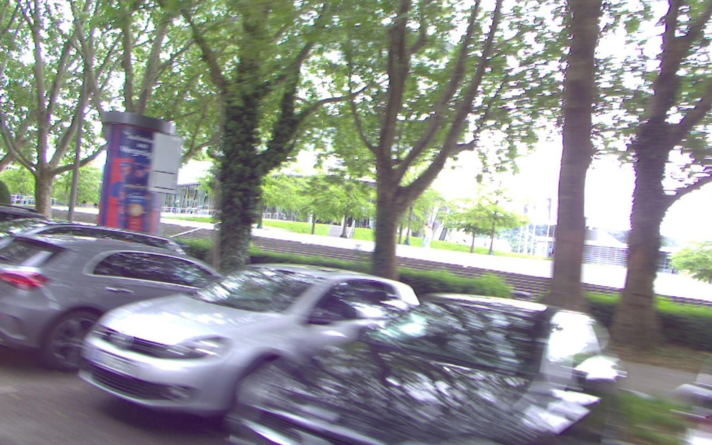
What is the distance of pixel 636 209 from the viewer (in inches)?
487

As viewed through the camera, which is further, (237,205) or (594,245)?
(237,205)

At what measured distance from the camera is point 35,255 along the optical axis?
592cm

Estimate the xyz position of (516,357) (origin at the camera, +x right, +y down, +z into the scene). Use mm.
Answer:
(1521, 1232, 4876)

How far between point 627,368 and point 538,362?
24.0ft

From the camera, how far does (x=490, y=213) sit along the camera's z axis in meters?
42.8

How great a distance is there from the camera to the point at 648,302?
473 inches

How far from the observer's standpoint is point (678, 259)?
238 ft

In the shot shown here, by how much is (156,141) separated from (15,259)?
21.3 ft

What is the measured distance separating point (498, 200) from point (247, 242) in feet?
97.2

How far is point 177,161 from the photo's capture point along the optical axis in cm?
1202

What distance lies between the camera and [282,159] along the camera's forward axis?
2127 cm

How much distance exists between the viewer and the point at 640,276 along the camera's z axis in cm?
1211

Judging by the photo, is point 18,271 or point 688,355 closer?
point 18,271

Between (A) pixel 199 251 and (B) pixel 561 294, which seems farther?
(A) pixel 199 251

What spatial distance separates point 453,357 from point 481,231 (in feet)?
166

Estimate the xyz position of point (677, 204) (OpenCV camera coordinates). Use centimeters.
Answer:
(761, -42, 1214)

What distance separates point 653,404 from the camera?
6.88 meters

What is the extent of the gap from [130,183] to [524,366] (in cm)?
1038

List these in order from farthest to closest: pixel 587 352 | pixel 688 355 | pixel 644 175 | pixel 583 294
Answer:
pixel 644 175
pixel 688 355
pixel 583 294
pixel 587 352

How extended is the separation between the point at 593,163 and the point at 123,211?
34.1 ft

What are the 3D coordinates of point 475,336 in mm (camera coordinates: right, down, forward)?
(947, 867, 4097)

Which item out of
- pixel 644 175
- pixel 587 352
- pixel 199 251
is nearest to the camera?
pixel 587 352
